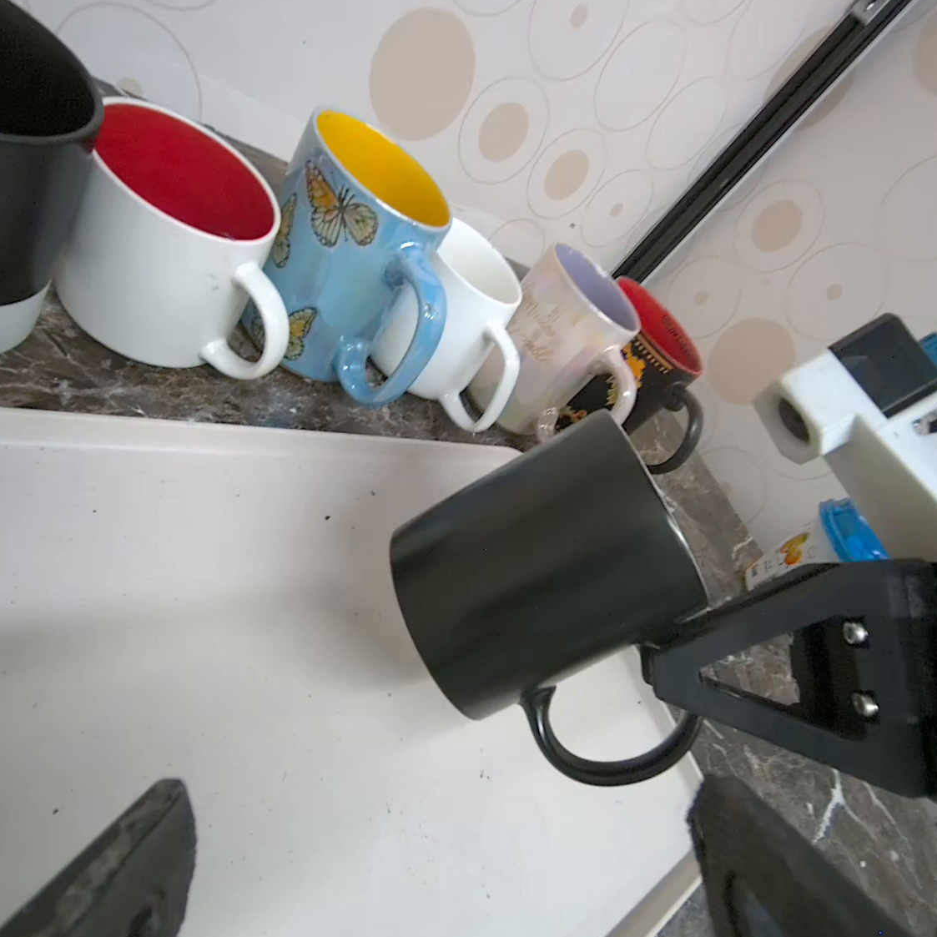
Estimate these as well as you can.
Input: With view-space z negative in front of the camera, would the red-lined black mug located at (662,355) or the blue mug located at (366,215) have a z of smaller magnitude? Answer the blue mug located at (366,215) or the red-lined black mug located at (662,355).
Output: the blue mug
Input: If the image were flipped top-to-bottom, would the blue mug located at (366,215) lie to the right or left of the red-lined black mug located at (662,355)?
Output: left
Input: If this shot were displayed mirrored, like a selfie preview, is the red-lined black mug located at (662,355) on the left or right of the blue mug located at (366,215)?
Output: left
